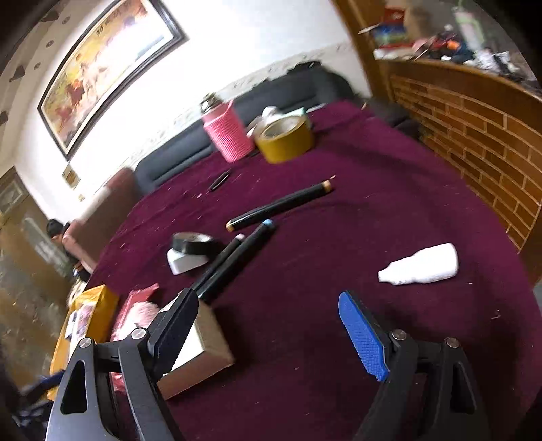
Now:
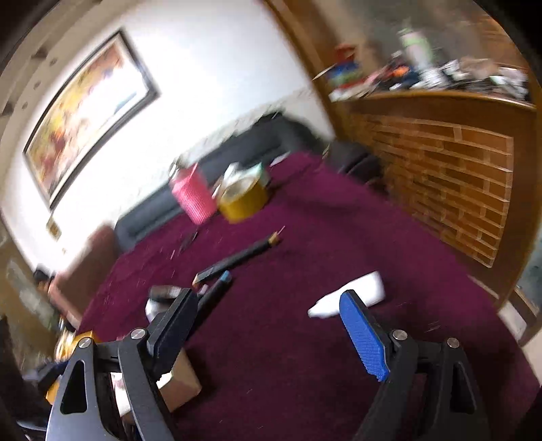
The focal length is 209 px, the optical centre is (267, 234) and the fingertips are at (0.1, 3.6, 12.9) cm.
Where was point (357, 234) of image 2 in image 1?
[423, 195]
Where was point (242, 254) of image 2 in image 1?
[285, 200]
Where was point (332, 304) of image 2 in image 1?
[406, 270]
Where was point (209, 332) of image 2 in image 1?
[246, 287]
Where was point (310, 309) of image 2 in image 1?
[380, 272]
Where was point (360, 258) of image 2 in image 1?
[430, 223]
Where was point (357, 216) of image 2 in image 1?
[420, 175]
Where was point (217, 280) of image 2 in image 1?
[256, 228]
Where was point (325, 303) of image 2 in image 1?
[398, 269]
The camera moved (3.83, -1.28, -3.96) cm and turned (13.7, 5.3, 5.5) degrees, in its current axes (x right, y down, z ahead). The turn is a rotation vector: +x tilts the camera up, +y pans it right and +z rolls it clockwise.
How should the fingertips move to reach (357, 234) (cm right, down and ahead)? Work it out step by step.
Match in image 1: (423, 195)
Lens distortion: too large to triangulate
Depth by eye ≈ 23.8 cm
Right of the camera ≈ 10.9 cm
Down from the camera ≈ 0.0 cm
Offset = (right, down, depth) - fingertips = (10.9, 0.0, 23.8) - (0.1, 3.6, 12.9) = (10.8, -3.6, 10.9) cm
Would the fingertips close on that exact spot? no
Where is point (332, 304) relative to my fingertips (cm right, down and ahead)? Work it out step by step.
Match in image 1: (406, 270)
Lens distortion: too large to triangulate
Depth by eye ≈ 17.5 cm
Right of the camera ≈ 5.8 cm
Down from the camera ≈ 6.3 cm
Offset = (right, down, depth) - fingertips = (5.8, 6.3, 17.5) - (0.1, 3.6, 12.9) = (5.7, 2.7, 4.6) cm
Would the fingertips close on that exact spot? no
